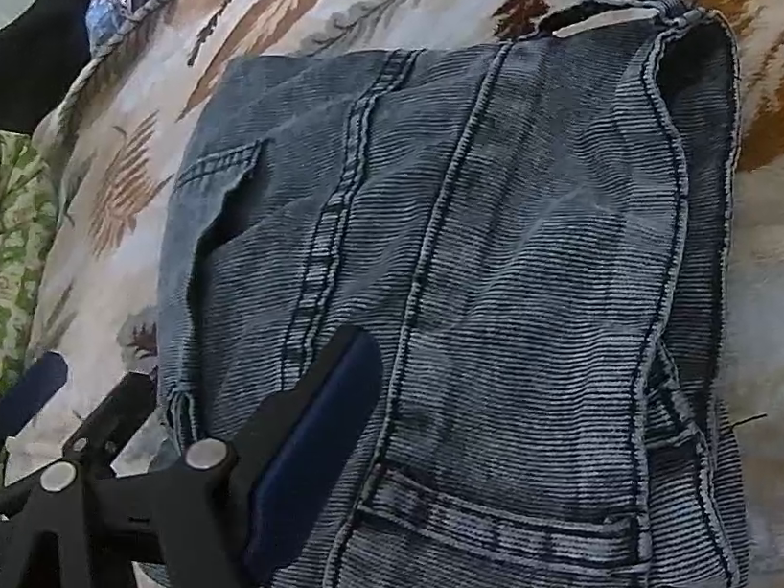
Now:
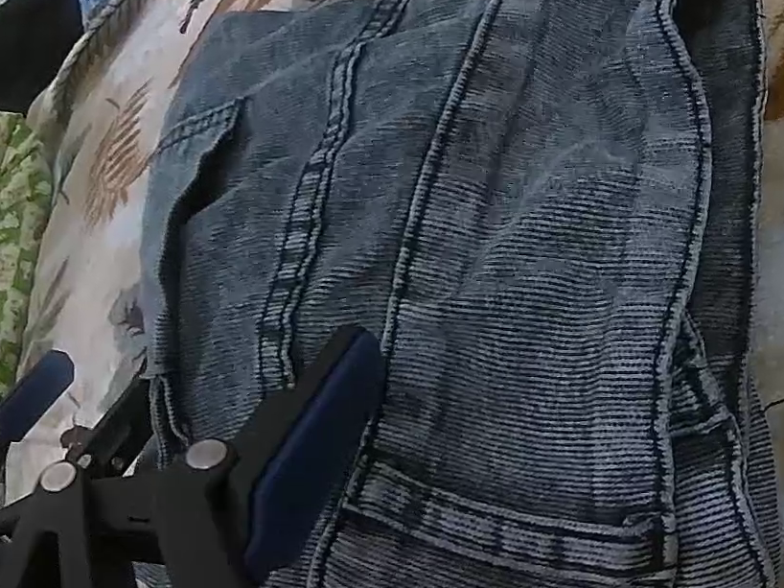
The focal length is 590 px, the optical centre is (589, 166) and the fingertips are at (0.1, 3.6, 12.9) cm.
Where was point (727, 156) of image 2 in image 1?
[702, 206]
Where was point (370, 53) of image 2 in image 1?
[383, 105]
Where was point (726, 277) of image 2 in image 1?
[697, 313]
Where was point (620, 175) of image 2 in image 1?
[606, 222]
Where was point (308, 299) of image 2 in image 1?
[327, 326]
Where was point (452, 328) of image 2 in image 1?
[456, 354]
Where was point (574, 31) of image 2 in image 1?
[568, 90]
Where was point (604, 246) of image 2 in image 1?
[591, 284]
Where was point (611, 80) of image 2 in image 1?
[600, 136]
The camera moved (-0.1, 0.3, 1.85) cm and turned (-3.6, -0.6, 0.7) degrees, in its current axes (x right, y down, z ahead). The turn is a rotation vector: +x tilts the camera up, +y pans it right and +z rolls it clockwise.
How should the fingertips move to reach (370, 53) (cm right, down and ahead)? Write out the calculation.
In image 1: (383, 105)
Lens distortion: too large to triangulate
Depth by eye ≈ 16.0 cm
Right of the camera ≈ -6.3 cm
Down from the camera ≈ -3.3 cm
Offset = (right, down, depth) − fingertips = (-6.3, -3.3, 16.0) − (0.1, 3.6, 12.9) = (-6.4, -6.9, 3.1) cm
If I closed now, would that point be between the fingertips? no
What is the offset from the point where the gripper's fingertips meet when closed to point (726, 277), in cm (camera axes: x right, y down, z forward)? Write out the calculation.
In image 1: (697, 313)
Lens distortion: small
Corrected for the turn = (697, 313) rotated by (3.6, 0.6, -0.7) degrees = (703, 273)
Shift in x = 703 − 726 = -23 px
Pixels from centre = 703 − 589 = 114 px
Depth = (focal length × move right − pixels from centre × move ahead) ÷ shift = (590 × (-0.1) − 114 × 1.85) ÷ (-23) = (-59 − 210.9) ÷ (-23) = -269.9 ÷ (-23) = 11.7 cm
Right of the camera = (x − centre x) × depth ÷ focal length = (726 − 589) × 11.7 ÷ 590 = 2.7 cm
Down from the camera = (y − centre y) × depth ÷ focal length = (277 − 166) × 11.7 ÷ 590 = 2.2 cm
Offset = (right, down, depth) − fingertips = (2.7, 2.2, 11.7) − (0.1, 3.6, 12.9) = (2.6, -1.4, -1.2) cm
If I closed now, would that point be between the fingertips? maybe
